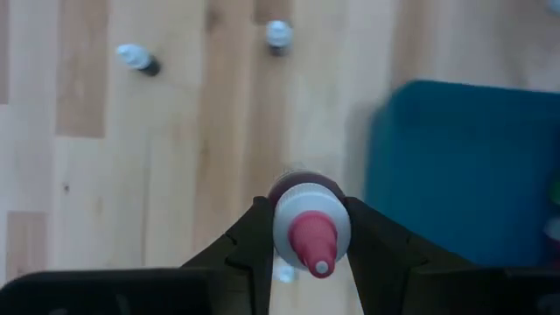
[INFO] the small bottle at (x=136, y=57) aperture needed (centimeters): 1.9
[INFO] the red nozzle at (x=311, y=234) aperture needed (centimeters): 1.4
[INFO] far object the small bottle at (x=136, y=57) vs the red nozzle at (x=311, y=234): small bottle
[INFO] the small bottle at (x=136, y=57) to the red nozzle at (x=311, y=234) straight line (centimeters): 21.4
